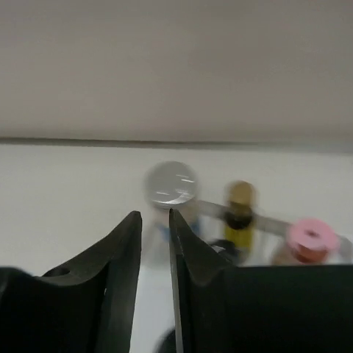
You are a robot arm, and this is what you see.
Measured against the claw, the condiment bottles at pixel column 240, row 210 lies right.
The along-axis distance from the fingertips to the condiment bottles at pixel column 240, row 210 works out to 9 cm.
